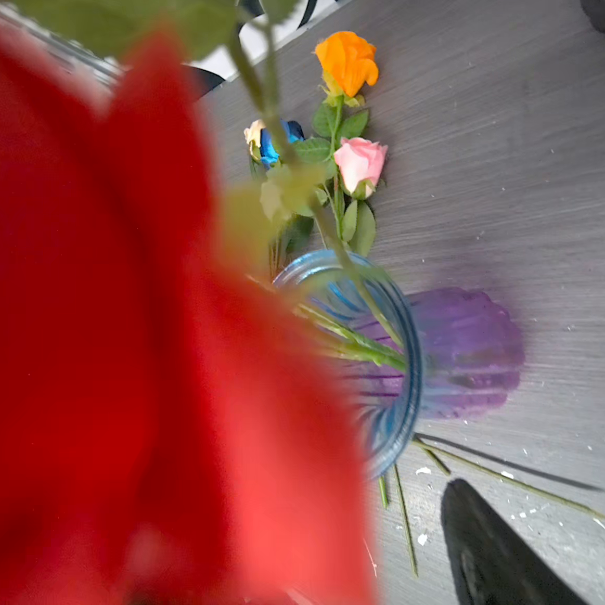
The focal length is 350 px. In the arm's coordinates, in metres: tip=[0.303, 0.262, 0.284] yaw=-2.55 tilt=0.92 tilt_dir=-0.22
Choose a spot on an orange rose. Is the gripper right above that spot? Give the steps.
Orange rose: pixel (344, 53)
Spot straight below the gripper: (535, 396)
Error right in the picture: about -0.144 m
Error up in the picture: about 0.340 m
Picture right, in the arm's axes = (cos(yaw), sin(yaw)) = (cos(-2.55), sin(-2.55)) = (-0.830, -0.558)
Picture up, in the arm's axes = (-sin(yaw), cos(yaw)) = (0.558, -0.830)
Move = error right * picture right + error up * picture up = -0.144 * (-0.830, -0.558) + 0.340 * (0.558, -0.830) = (0.309, -0.202) m
New position = tip + move = (0.303, 0.262) + (0.309, -0.202) = (0.612, 0.060) m
Length of the move = sqrt(0.309^2 + (-0.202)^2) = 0.369 m
Lined up (within 0.02 m)? 0.369 >= 0.02, so no
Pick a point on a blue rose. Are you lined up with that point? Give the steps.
Blue rose: pixel (264, 153)
Spot straight below the gripper: (535, 396)
Error right in the picture: about -0.282 m
Error up in the picture: about 0.282 m
Picture right, in the arm's axes = (cos(yaw), sin(yaw)) = (cos(-2.55), sin(-2.55)) = (-0.830, -0.558)
Picture up, in the arm's axes = (-sin(yaw), cos(yaw)) = (0.558, -0.830)
Move = error right * picture right + error up * picture up = -0.282 * (-0.830, -0.558) + 0.282 * (0.558, -0.830) = (0.391, -0.077) m
New position = tip + move = (0.303, 0.262) + (0.391, -0.077) = (0.694, 0.185) m
Length of the move = sqrt(0.391^2 + (-0.077)^2) = 0.399 m
Lined up (within 0.02 m)? 0.399 >= 0.02, so no
